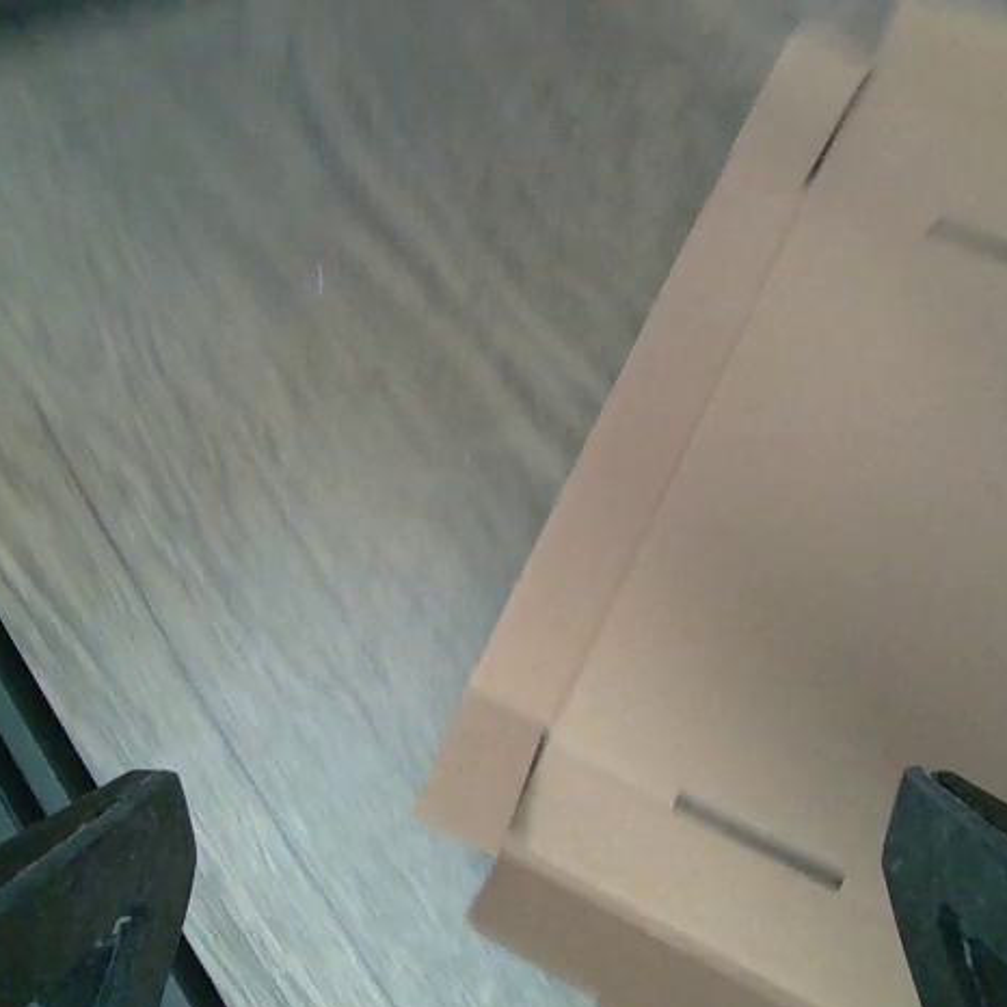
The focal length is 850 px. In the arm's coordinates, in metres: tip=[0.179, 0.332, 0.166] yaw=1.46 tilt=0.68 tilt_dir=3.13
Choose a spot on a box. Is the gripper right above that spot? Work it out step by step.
Box: at (884, 519)
Where the gripper would land: (584, 764)
Offset right in the image ≈ 0.092 m
Offset up in the image ≈ 0.072 m
Image right, in the arm's axes = (cos(yaw), sin(yaw)) = (cos(1.46), sin(1.46)) = (0.111, 0.994)
Image up, in the arm's axes = (-sin(yaw), cos(yaw)) = (-0.994, 0.111)
Move = offset right * image right + offset up * image up = 0.092 * (0.111, 0.994) + 0.072 * (-0.994, 0.111) = (-0.061, 0.099) m
New position = tip + move = (0.179, 0.332) + (-0.061, 0.099) = (0.118, 0.431) m
Length of the move = sqrt((-0.061)^2 + 0.099^2) = 0.116 m
Lined up (within 0.02 m)? 0.116 >= 0.02, so no
